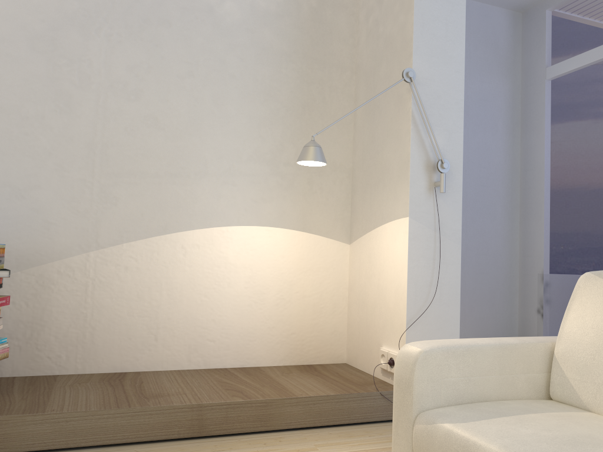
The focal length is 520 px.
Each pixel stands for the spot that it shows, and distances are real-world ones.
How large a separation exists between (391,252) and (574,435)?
5.32 ft

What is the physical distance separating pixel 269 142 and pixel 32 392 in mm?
1897

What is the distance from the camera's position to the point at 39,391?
2.48 m

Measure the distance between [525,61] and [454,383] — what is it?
15.8 feet

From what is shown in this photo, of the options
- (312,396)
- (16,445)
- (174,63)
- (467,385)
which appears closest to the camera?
(467,385)

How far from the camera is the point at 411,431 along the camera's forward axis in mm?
1708

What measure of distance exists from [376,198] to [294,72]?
995mm

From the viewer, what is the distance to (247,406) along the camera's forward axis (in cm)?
247

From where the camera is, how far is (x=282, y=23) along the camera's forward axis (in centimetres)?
338

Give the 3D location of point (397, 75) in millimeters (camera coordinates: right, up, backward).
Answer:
(555, 873, -3031)

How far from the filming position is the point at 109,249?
9.67ft

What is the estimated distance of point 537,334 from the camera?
5218mm

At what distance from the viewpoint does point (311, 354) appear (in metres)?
3.36

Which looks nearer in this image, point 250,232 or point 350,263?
point 250,232

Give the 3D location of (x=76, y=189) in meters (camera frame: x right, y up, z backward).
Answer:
(-1.25, 0.20, -2.90)

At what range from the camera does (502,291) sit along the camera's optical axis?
5408 mm

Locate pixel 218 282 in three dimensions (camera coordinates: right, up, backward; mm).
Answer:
(-504, -344, -3159)

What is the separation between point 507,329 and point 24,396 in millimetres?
4562

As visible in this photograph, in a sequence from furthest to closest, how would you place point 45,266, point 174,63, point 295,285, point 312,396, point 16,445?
point 295,285, point 174,63, point 45,266, point 312,396, point 16,445

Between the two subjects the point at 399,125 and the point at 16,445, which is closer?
the point at 16,445

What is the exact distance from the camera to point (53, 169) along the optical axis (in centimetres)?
286

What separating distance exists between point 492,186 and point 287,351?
10.5 ft

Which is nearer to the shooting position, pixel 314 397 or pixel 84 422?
pixel 84 422
